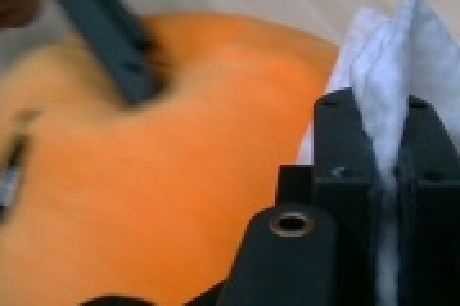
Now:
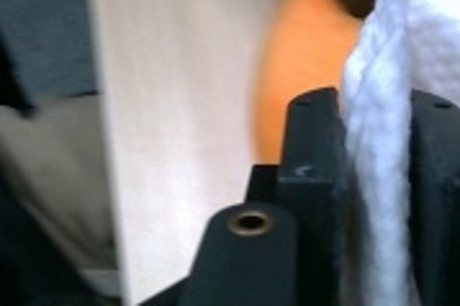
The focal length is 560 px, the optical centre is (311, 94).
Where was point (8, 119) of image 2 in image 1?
out of view
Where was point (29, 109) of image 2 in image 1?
out of view
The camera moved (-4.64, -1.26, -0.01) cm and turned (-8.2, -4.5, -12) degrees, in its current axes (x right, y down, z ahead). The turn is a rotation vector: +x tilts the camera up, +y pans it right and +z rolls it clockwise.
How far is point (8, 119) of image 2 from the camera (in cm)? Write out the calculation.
In image 1: out of view, so can't triangulate
Depth: about 33.4 cm
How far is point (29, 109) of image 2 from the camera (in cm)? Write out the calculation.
In image 1: out of view, so can't triangulate
Depth: about 34.3 cm
